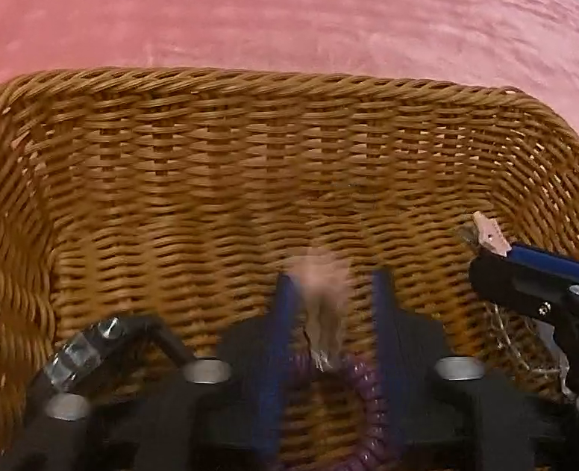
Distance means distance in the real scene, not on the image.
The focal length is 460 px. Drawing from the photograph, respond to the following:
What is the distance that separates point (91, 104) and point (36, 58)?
0.117 meters

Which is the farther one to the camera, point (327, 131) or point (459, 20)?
point (459, 20)

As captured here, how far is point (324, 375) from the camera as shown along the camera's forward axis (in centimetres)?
15.8

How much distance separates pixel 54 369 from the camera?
0.346 feet

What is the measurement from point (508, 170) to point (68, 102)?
21.9cm

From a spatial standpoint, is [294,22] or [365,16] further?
[365,16]

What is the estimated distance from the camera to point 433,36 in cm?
34.0

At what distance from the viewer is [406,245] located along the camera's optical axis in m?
0.211

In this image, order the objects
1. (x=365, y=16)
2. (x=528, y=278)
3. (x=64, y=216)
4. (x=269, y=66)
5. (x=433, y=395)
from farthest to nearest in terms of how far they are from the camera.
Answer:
(x=365, y=16), (x=269, y=66), (x=64, y=216), (x=528, y=278), (x=433, y=395)

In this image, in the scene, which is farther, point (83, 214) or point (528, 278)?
point (83, 214)

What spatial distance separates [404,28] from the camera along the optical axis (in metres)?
0.335

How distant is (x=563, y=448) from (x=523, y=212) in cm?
19.2

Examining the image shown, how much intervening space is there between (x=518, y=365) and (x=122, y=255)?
17.3cm

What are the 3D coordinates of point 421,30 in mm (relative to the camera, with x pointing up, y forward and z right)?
(167, 341, 108)

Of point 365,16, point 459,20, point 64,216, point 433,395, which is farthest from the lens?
point 459,20

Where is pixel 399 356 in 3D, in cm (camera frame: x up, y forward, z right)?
(-2.4, 8.7, 2.1)

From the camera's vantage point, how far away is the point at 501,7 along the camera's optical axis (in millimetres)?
433

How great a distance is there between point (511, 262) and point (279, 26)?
8.98 inches

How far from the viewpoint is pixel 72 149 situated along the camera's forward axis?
162 mm

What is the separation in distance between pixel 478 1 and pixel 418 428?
492 millimetres

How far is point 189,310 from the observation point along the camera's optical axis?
0.173 meters

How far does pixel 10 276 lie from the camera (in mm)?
137

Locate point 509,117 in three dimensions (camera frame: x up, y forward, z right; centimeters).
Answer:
(6.0, 21.6, 11.6)
